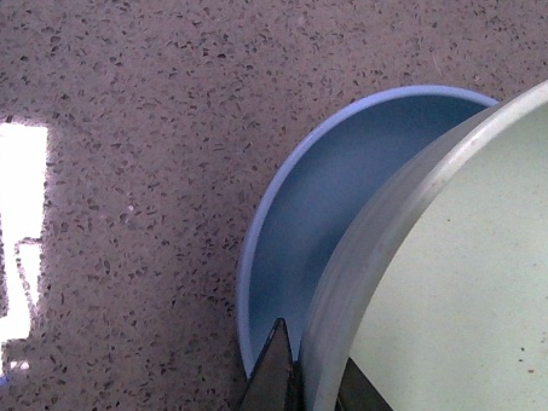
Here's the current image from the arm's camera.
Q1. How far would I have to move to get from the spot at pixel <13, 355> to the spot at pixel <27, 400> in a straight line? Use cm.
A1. The real-world distance between the spot at pixel <13, 355> and the spot at pixel <27, 400> is approximately 1.6 centimeters.

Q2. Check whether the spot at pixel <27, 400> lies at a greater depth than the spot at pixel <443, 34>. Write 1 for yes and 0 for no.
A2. 0

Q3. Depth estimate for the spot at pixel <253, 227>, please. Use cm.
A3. The spot at pixel <253, 227> has a depth from the camera of 13.3 centimeters.

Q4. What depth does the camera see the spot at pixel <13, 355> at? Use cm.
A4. From where the picture was taken, the spot at pixel <13, 355> is about 15.5 centimeters away.

